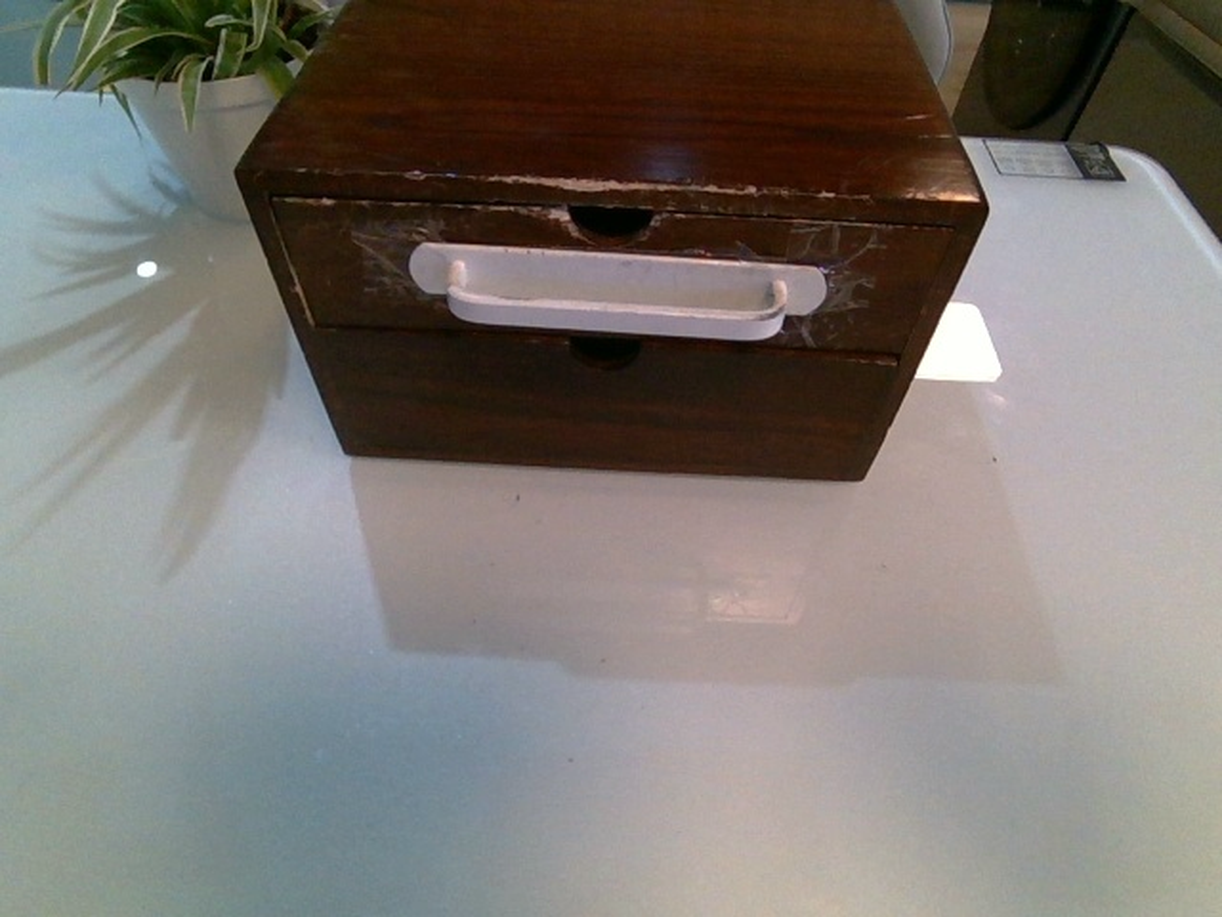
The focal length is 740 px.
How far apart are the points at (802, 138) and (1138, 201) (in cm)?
63.7
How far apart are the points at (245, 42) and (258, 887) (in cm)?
54.8
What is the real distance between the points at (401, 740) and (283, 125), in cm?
33.0
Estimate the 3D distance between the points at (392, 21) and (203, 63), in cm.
18.4
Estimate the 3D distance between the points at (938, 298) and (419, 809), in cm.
37.0
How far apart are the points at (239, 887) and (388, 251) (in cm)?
31.8
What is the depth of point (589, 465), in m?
0.520
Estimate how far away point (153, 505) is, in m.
0.491
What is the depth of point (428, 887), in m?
0.366
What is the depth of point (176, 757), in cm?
39.7
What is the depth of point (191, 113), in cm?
49.7
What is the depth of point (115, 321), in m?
0.599
